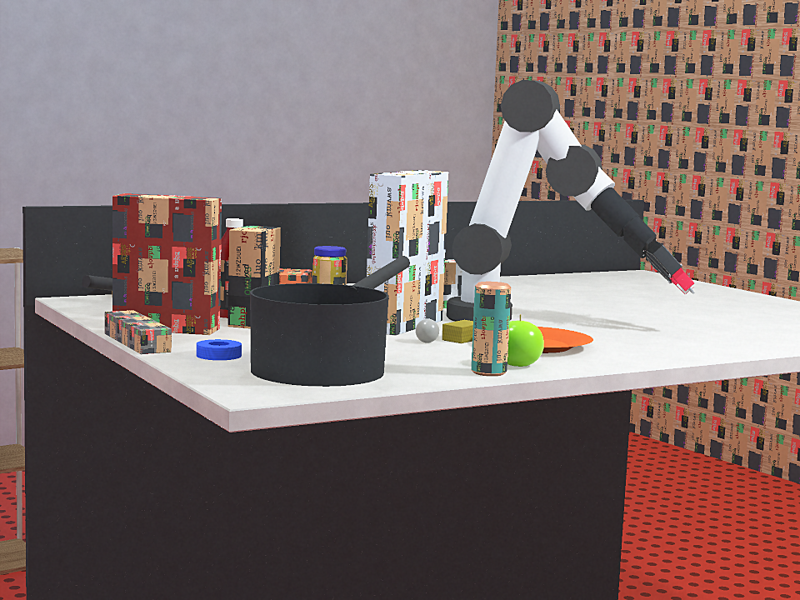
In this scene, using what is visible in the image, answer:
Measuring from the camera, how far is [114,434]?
259.4cm

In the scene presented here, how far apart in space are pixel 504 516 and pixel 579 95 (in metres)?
2.762

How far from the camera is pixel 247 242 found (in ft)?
7.185

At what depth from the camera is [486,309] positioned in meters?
1.886

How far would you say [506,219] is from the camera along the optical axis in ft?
7.647

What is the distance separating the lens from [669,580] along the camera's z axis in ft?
12.127

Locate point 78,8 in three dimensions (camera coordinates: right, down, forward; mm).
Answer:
(-1157, -1049, 4678)

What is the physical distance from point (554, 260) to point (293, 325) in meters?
1.399

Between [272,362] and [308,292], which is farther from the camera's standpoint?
[308,292]

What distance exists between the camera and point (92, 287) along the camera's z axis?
224.5 centimetres

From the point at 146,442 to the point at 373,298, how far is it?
2.924 feet

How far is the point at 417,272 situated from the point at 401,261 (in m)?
0.171

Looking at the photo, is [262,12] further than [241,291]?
Yes

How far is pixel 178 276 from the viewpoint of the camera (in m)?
2.131

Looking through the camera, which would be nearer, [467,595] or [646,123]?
[467,595]

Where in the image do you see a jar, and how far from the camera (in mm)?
(329,265), 2492 mm

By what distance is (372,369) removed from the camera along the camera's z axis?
1.836 meters

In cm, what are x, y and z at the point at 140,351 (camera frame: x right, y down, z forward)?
(-39.3, 7.8, 196.6)
